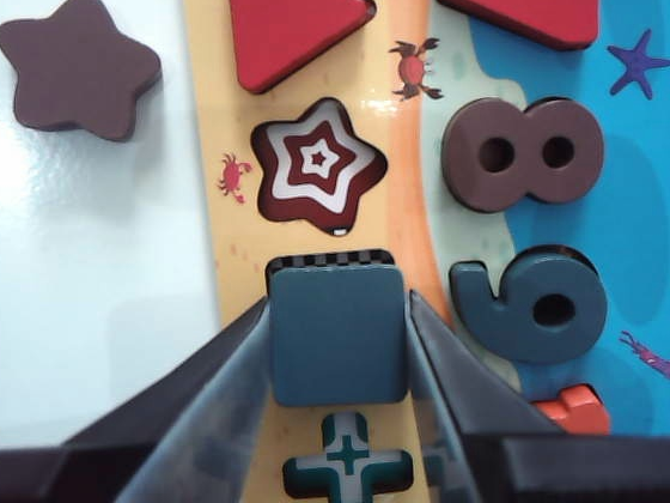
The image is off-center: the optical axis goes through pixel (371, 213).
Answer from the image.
x, y, z in centimetres of the star cutout relative to the camera (x forward, y right, z up)?
Answer:
(13.5, -1.2, 0.9)
